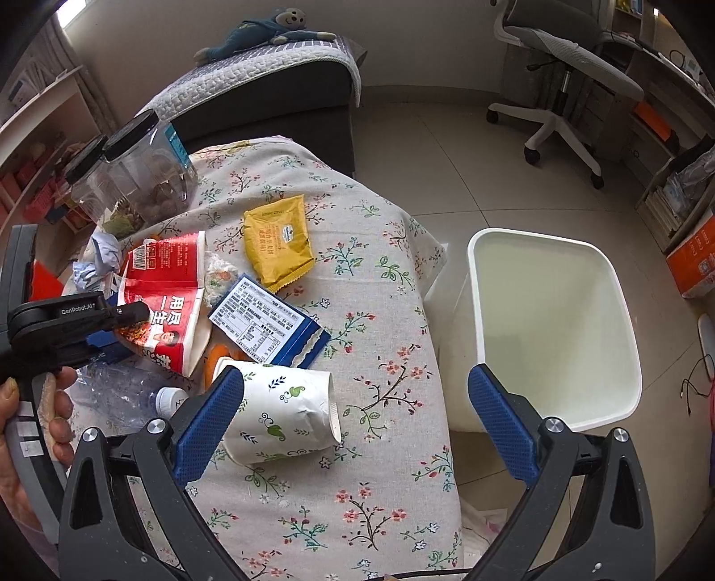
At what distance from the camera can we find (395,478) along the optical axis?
169 mm

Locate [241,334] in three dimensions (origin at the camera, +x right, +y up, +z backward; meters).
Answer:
(-0.098, -0.036, -0.216)

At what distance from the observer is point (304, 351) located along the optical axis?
21.4 centimetres

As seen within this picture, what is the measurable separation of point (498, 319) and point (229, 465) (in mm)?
409

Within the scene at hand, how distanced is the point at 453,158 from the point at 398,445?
0.837 metres

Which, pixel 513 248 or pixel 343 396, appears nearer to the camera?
pixel 343 396

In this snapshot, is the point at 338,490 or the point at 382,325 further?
the point at 382,325

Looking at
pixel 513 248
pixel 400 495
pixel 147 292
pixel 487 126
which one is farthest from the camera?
pixel 487 126

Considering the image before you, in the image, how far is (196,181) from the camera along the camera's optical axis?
35.3 cm

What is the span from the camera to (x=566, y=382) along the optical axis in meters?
0.310

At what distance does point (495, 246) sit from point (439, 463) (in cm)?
23.0

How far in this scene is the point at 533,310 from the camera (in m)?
0.364

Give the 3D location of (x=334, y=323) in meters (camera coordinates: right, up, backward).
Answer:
(-0.020, -0.026, -0.235)

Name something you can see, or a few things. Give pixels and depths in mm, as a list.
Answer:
- floral desk (384, 313): 236 mm

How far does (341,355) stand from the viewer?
221 mm

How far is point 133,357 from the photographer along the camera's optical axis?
8.92 inches

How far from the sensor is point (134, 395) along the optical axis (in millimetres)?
203

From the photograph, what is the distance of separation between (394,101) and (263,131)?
781mm
